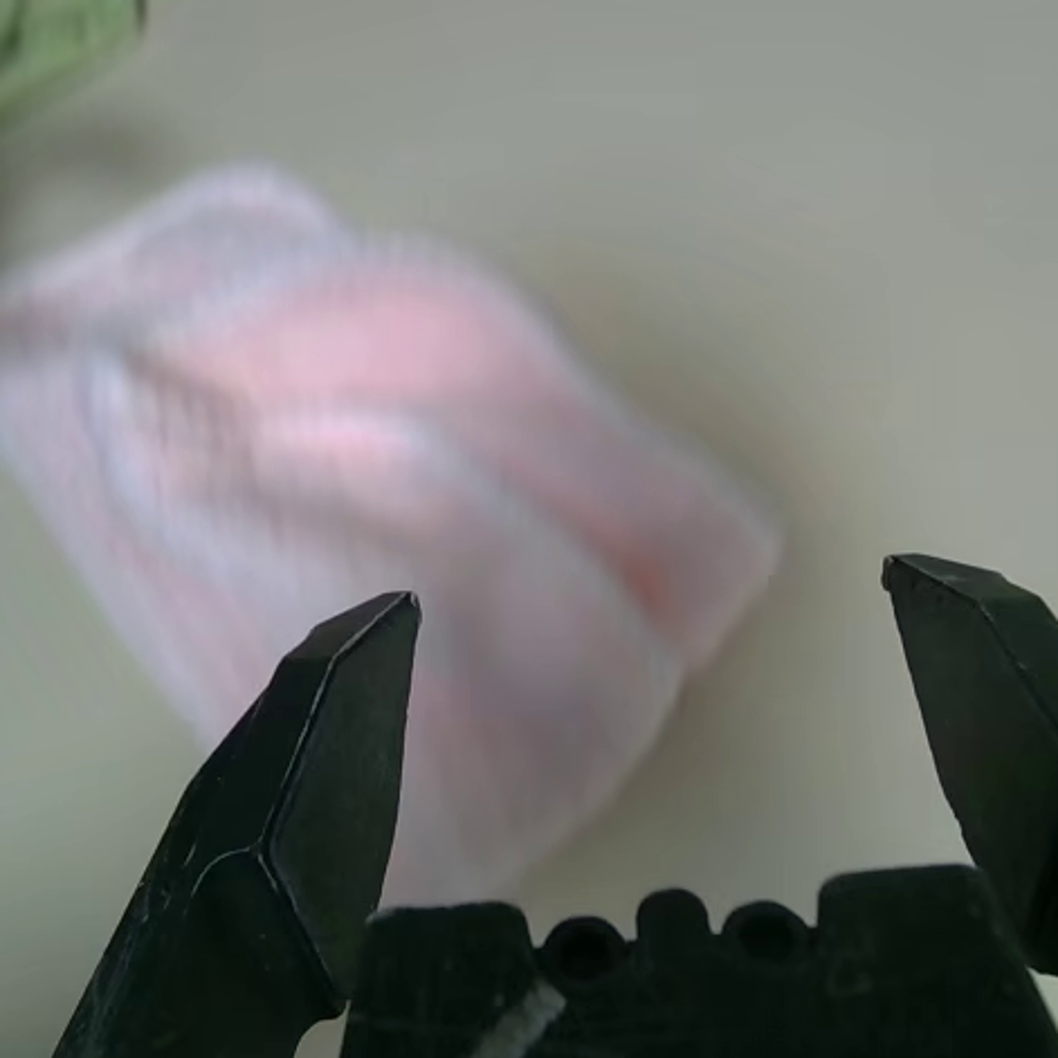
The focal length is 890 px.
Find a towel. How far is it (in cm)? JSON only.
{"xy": [374, 427], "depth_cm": 26.3}
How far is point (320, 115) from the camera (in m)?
0.334
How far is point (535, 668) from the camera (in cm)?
23.6
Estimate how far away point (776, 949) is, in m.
0.063
